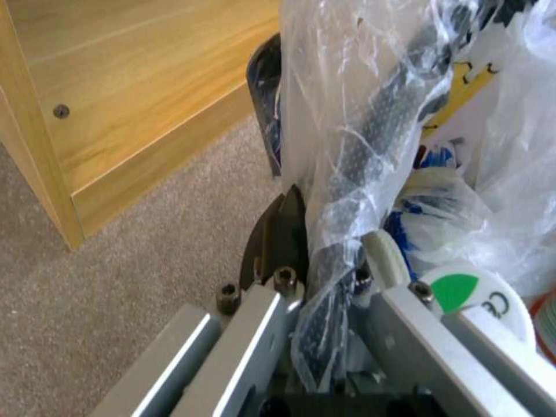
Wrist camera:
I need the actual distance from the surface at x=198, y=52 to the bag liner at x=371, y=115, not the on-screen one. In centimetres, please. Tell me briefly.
Around 37.9 centimeters, point to point.

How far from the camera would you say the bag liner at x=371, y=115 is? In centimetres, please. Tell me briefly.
Roughly 9.7 centimeters from the viewpoint.

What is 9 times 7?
Nine times seven is 63.

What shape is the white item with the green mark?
Round, like a disc.

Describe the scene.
A gripper with metal bars and dark fingertips reaches down over a carpeted floor. A light wooden piece of furniture stands at the upper left. On the right are clear and whitish plastic bags, a dark textured object wrapped in clear plastic, and a round white item with a green mark.

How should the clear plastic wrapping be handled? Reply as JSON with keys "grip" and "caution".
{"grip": "pinch gently and lift slowly", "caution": "thin plastic can tear or snag on the gripper's bolts"}

